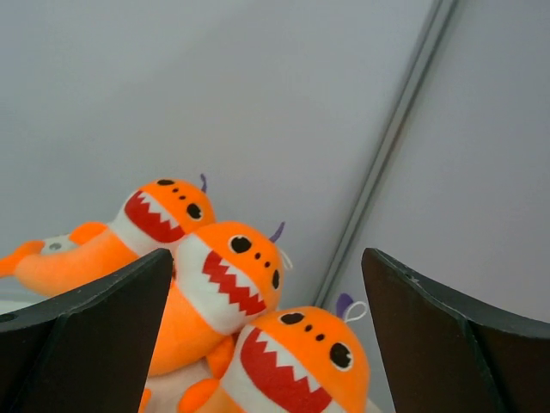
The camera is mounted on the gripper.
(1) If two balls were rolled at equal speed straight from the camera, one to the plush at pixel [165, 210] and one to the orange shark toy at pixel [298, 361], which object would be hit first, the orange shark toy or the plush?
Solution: the orange shark toy
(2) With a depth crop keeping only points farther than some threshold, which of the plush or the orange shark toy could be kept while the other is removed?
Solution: the plush
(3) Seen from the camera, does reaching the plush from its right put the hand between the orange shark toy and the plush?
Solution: yes
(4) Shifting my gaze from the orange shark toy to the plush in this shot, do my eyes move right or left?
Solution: left
